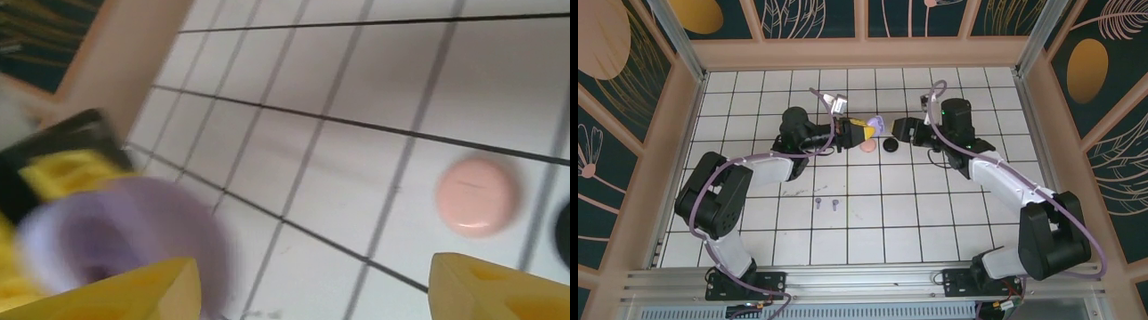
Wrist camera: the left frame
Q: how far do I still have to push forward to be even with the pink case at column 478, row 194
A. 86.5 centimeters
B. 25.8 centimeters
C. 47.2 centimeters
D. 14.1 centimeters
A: D
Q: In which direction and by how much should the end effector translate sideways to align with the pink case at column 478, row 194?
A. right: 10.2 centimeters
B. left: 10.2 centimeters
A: A
